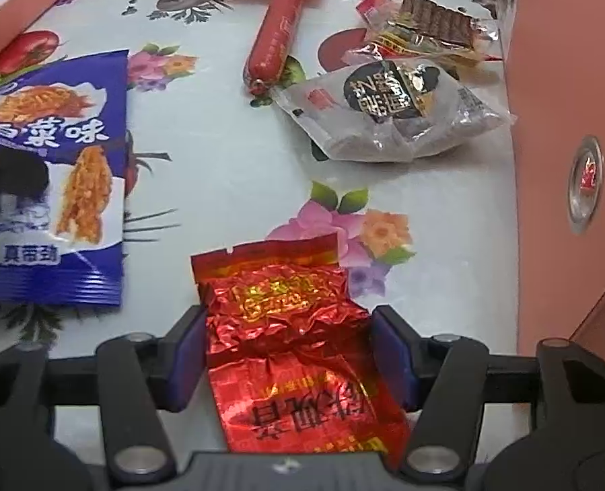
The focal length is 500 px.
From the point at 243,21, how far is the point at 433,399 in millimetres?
311

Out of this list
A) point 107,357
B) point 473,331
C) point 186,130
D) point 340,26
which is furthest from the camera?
point 340,26

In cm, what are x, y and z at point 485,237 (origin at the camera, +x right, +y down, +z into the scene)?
(7.7, -0.3, 20.2)

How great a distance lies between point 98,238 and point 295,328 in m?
0.098

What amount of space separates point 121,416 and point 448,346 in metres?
0.064

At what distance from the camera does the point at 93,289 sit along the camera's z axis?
0.180 meters

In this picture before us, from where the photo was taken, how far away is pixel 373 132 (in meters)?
0.215

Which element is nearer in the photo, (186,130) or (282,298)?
(282,298)

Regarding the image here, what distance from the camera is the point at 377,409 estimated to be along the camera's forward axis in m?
0.131

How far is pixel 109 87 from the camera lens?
0.821ft

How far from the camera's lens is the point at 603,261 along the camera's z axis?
0.342 feet

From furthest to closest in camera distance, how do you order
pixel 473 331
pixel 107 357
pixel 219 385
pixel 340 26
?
pixel 340 26, pixel 473 331, pixel 219 385, pixel 107 357

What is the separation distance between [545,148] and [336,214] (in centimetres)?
9.1

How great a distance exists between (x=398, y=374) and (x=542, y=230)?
0.091 metres

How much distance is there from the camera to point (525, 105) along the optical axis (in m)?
0.210

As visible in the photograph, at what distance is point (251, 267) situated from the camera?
15.6 centimetres

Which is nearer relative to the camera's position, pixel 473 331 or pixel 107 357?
pixel 107 357

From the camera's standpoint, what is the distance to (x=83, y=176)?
0.681 feet

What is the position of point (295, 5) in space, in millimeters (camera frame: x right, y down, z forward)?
(-4, -158, 303)

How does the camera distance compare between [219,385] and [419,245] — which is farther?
[419,245]

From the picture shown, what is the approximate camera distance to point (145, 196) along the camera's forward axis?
21.9 cm

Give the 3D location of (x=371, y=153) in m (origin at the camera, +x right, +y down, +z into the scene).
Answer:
(0.030, -0.040, 0.214)

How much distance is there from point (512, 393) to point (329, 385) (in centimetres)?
5.7
